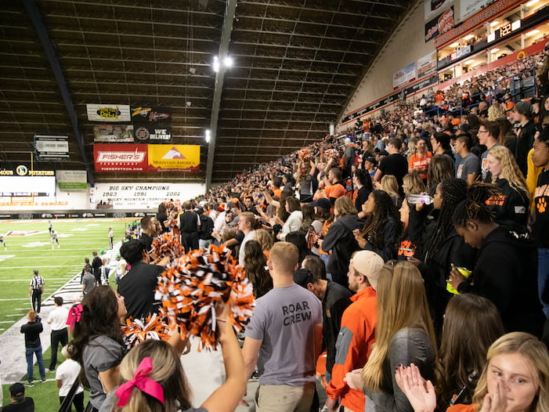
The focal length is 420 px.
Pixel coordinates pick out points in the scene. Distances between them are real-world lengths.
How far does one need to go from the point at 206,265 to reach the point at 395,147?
4.86 metres

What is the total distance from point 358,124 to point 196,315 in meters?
23.8

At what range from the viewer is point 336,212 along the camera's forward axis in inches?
174

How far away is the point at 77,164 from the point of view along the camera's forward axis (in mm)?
35610

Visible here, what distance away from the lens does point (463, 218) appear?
8.14ft

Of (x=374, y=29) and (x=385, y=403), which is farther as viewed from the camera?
(x=374, y=29)

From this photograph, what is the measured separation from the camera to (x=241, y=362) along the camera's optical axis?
1.56 meters

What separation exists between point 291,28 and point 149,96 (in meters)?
10.8

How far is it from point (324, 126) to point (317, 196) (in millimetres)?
27405

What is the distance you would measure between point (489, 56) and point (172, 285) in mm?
24177

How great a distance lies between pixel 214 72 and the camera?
27375 mm

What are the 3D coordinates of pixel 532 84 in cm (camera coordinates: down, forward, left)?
(-307, 1036, -656)

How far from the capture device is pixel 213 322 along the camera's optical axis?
152 cm

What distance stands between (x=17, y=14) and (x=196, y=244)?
2159 centimetres

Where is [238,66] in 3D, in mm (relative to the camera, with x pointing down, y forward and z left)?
(-8935, 26800, 2291)

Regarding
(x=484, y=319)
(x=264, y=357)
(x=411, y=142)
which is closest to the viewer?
(x=484, y=319)

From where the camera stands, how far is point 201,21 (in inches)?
954

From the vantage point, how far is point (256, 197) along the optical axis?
38.1 ft

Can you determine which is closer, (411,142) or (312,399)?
(312,399)

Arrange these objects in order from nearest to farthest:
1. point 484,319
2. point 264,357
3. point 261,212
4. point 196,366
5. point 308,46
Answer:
point 484,319 < point 264,357 < point 196,366 < point 261,212 < point 308,46

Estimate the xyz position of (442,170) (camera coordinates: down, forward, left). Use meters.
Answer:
(-0.34, 3.97, -1.62)

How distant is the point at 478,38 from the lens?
22.3 meters

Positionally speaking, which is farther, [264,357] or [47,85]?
[47,85]
